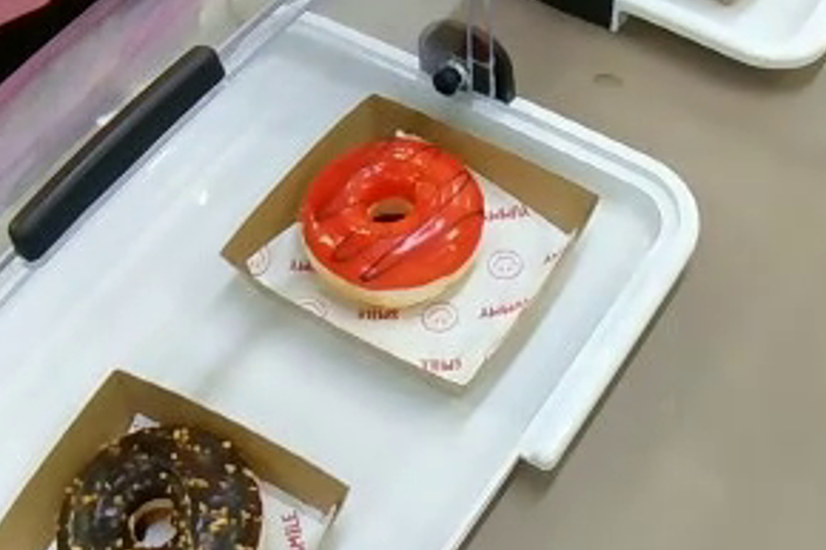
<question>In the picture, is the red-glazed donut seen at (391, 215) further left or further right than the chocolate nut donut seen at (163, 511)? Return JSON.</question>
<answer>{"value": "right"}</answer>
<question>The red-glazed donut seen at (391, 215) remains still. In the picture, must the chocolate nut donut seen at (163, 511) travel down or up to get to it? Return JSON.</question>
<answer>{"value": "up"}</answer>
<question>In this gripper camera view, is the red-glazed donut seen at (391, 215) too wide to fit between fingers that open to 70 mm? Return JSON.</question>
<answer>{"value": true}</answer>
